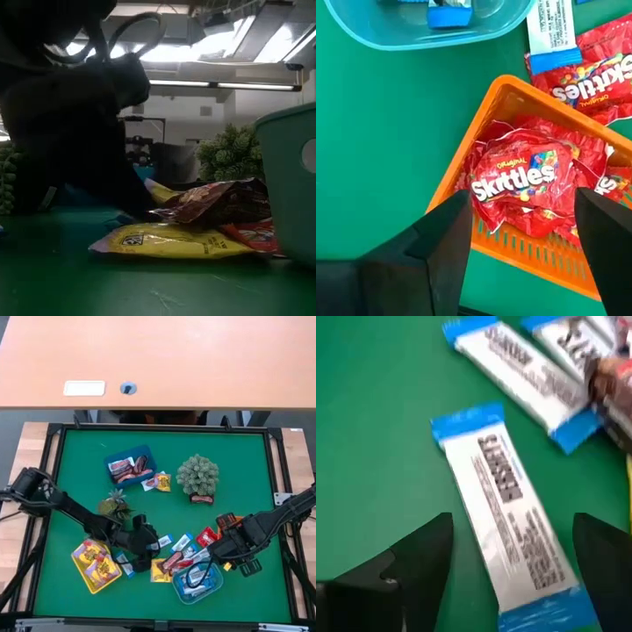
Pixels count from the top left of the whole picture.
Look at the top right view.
> Do we move right or left to line up with the teal tray at pixel (377, 31)?
1: right
2: left
2
> which way in the cam pic up or down so the jaws face the teal tray at pixel (377, 31)
1: up
2: down
1
> How far ahead along the tool axis is the teal tray at pixel (377, 31) from the TCP?
1: 3.9 cm
2: 7.6 cm
2
